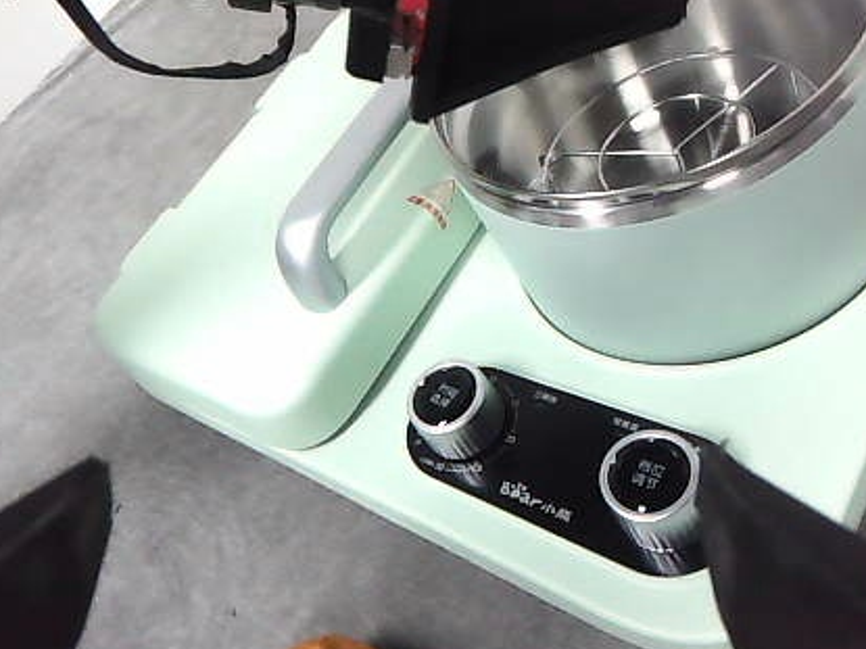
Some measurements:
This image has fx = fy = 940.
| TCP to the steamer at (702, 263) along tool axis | 0.173 metres |
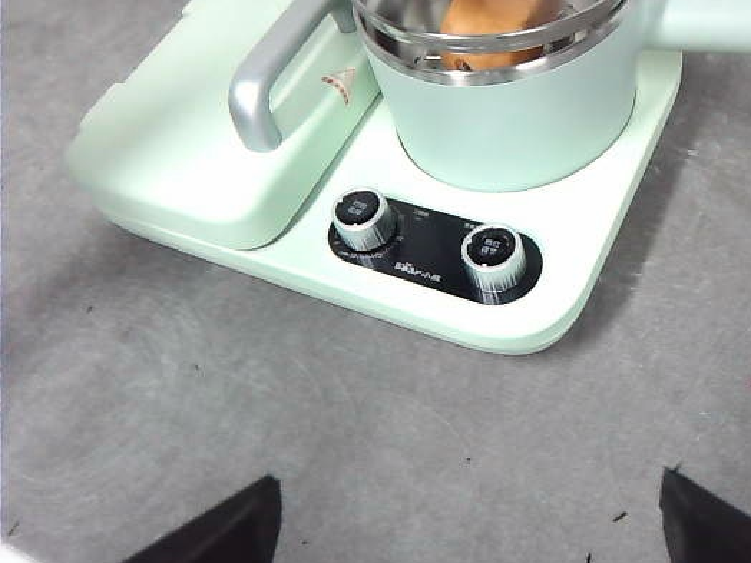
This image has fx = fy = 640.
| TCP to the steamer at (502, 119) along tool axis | 0.249 metres |
